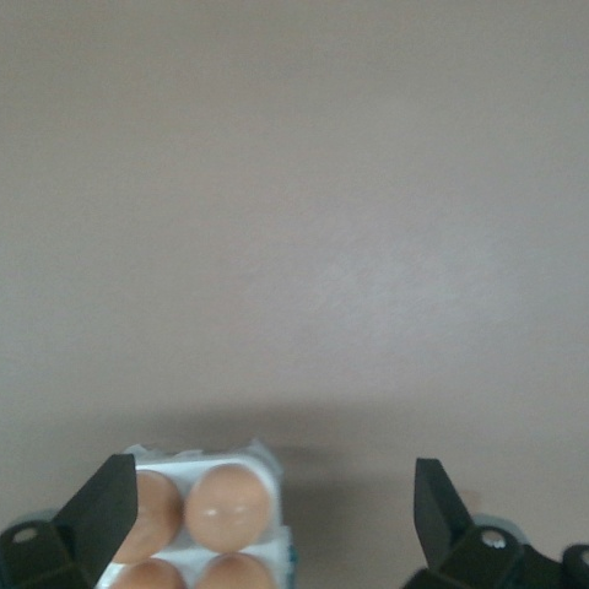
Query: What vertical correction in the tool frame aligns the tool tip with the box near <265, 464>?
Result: Down 4.5 cm.
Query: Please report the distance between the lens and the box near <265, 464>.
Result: Around 26.4 cm.
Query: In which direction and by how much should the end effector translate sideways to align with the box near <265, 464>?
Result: Left 1.4 cm.
